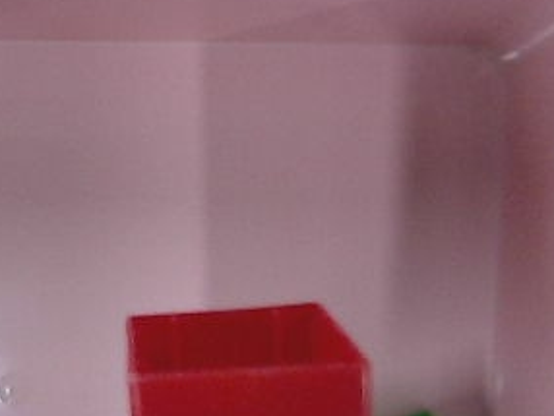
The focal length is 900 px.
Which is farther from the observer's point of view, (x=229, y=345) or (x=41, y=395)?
(x=41, y=395)

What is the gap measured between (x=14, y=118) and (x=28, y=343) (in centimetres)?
6.9

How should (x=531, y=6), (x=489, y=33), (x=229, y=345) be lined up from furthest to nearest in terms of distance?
(x=489, y=33)
(x=531, y=6)
(x=229, y=345)

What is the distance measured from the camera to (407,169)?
275mm

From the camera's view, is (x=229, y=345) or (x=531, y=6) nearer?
(x=229, y=345)

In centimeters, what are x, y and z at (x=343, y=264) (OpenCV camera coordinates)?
(2.0, 1.7, 27.4)

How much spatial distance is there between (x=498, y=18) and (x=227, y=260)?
100 millimetres

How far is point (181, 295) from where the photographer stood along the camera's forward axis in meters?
0.272

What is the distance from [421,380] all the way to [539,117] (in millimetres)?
83

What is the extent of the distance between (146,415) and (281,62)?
0.167 meters

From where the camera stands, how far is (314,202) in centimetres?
27.3

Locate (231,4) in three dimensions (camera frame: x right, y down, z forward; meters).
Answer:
(-0.012, -0.052, 0.236)

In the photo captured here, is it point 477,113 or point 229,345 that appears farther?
point 477,113

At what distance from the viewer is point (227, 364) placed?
0.152 metres

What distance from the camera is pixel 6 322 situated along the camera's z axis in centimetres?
27.0

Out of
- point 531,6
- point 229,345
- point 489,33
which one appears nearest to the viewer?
point 229,345

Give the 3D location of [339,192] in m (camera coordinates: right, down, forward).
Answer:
(0.018, -0.004, 0.274)

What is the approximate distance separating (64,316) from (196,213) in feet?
0.169

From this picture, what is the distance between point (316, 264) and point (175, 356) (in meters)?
0.127

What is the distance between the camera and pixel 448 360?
27.6 cm

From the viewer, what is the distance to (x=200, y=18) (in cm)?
24.8

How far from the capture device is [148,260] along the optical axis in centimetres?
27.1

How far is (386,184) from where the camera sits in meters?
0.274
